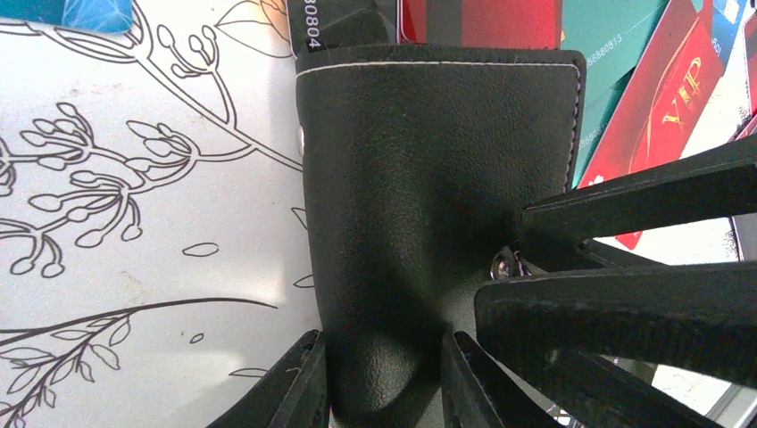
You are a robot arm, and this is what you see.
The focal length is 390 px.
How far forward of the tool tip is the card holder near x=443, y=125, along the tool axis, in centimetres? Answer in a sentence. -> The gripper's remaining advance to be level with the card holder near x=443, y=125 is 0.7 centimetres.
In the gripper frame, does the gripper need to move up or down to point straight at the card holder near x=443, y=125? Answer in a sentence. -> In the gripper's frame, the vertical direction toward the card holder near x=443, y=125 is up.
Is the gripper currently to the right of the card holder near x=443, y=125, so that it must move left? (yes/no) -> No
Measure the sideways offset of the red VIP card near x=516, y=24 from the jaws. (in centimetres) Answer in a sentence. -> Relative to the jaws, the side-to-side position of the red VIP card near x=516, y=24 is 3.6 centimetres right.
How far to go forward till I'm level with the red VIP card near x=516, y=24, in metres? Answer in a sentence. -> Looking down the gripper's axis, the fingertips are behind the red VIP card near x=516, y=24 by 0.048 metres.
